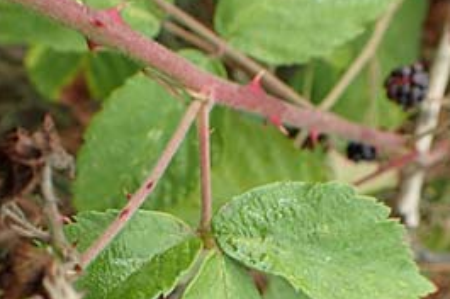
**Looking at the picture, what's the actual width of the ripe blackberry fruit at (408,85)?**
1.2 centimeters.

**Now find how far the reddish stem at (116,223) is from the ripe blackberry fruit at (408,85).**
15.8 centimeters.

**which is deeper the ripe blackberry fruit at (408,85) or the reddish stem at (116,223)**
The ripe blackberry fruit.

